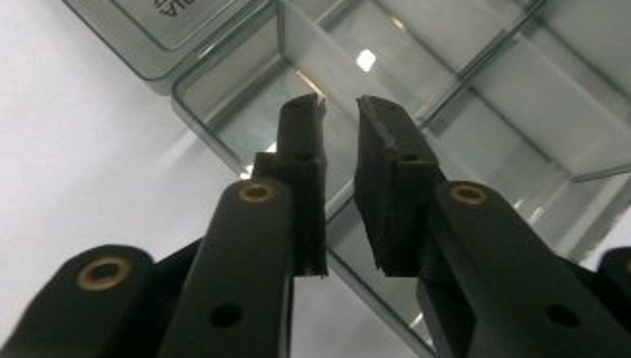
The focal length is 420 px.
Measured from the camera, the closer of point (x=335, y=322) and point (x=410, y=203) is point (x=410, y=203).
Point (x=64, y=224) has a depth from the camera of one hundred sixty millimetres.
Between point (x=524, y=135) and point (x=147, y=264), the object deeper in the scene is point (x=524, y=135).
